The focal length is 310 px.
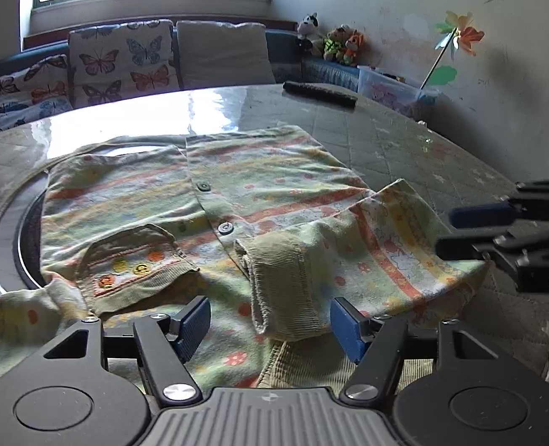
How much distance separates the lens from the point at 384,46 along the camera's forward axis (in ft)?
5.550

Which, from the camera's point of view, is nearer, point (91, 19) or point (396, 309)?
point (396, 309)

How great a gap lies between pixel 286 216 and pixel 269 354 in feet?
0.450

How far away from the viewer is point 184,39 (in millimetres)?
1543

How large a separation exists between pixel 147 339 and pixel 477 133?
1.805 meters

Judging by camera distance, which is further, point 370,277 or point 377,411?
point 370,277

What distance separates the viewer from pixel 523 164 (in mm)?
1198

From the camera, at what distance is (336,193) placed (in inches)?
12.25

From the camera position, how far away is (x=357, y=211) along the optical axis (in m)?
0.262

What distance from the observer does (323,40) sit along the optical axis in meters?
1.961

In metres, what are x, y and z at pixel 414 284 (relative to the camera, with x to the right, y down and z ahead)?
(0.107, 0.046, 0.218)

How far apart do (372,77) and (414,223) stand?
5.127 ft

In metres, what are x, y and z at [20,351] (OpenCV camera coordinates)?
(-0.162, 0.081, 0.136)

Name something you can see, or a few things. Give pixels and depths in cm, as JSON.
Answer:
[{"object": "quilted table cover", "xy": [415, 142], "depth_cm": 51.4}, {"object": "black remote", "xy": [320, 94], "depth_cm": 62.9}, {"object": "small green cardigan", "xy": [269, 183], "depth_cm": 31.9}, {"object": "ribbed cuff", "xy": [281, 289], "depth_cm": 18.0}]

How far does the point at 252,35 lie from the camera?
172.6cm

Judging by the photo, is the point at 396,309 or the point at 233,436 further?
the point at 396,309

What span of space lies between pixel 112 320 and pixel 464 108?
1.822 m

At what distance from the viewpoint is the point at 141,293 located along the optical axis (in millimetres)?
188
